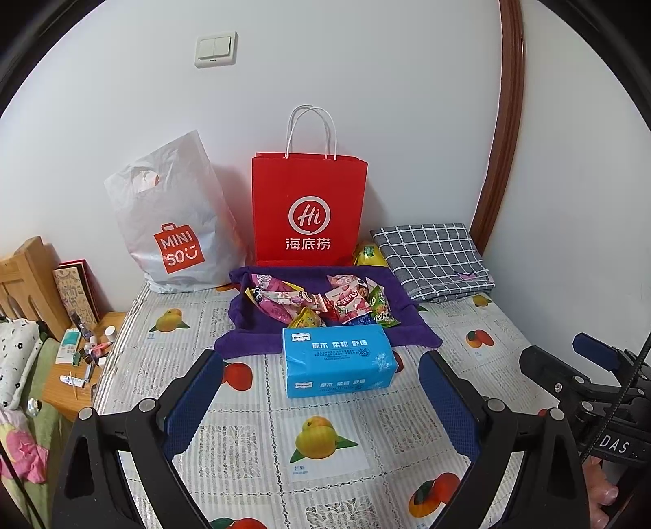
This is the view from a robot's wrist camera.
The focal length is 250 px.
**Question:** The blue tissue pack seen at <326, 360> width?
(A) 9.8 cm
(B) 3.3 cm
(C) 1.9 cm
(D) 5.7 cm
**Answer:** A

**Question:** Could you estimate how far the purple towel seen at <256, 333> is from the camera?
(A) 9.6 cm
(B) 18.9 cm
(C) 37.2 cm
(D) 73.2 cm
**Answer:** C

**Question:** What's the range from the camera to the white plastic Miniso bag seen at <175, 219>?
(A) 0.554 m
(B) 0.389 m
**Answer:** B

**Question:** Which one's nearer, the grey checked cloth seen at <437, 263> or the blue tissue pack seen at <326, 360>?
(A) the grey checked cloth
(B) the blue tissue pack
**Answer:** B

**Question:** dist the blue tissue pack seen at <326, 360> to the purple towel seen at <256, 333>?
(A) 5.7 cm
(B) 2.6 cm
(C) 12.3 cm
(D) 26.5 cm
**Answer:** C

